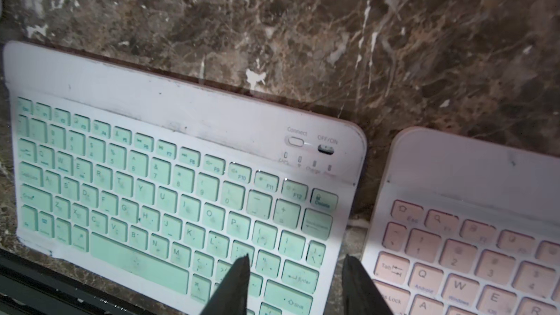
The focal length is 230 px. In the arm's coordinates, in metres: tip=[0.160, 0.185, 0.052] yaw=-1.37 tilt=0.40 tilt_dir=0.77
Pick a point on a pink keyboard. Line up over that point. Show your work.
Pink keyboard: at (474, 271)
Spot straight below the gripper: (310, 220)
Error right in the picture ≈ 0.083 m
Error up in the picture ≈ -0.016 m
Picture right, in the arm's axes = (cos(yaw), sin(yaw)) = (cos(-1.37), sin(-1.37)) = (0.199, -0.980)
Picture up, in the arm's axes = (-sin(yaw), cos(yaw)) = (0.980, 0.199)
Move = error right × picture right + error up × picture up = 0.083 × (0.199, -0.980) + (-0.016) × (0.980, 0.199) = (0.001, -0.085) m
Target = tip + move = (0.160, 0.185) + (0.001, -0.085) = (0.161, 0.100) m
Length of the move = √(0.001² + (-0.085)²) = 0.085 m
Lined up already (within 0.02 m)? 0.085 ≥ 0.02, so no
